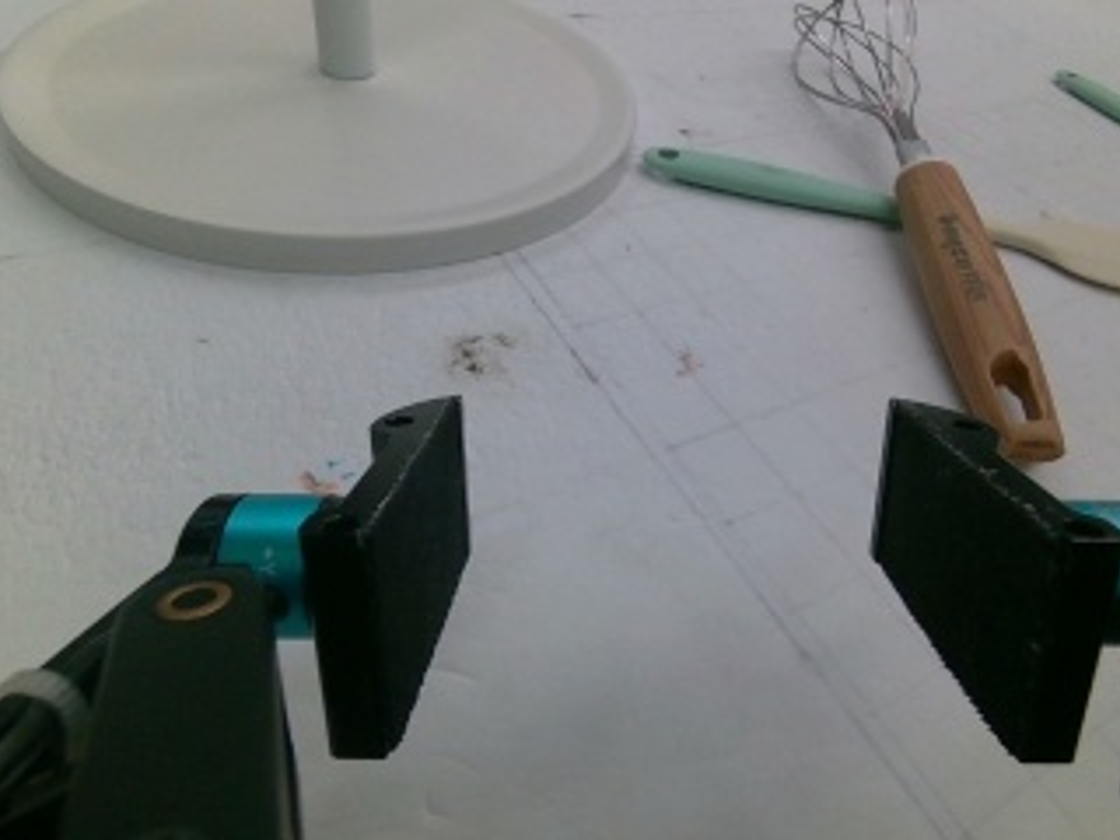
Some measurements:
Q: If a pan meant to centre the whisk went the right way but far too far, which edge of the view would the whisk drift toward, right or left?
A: left
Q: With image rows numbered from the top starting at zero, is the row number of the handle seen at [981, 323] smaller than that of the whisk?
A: no
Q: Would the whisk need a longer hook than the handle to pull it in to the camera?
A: yes
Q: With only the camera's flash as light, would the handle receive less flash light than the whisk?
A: no
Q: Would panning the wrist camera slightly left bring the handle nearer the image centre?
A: no
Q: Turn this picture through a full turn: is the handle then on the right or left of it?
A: right
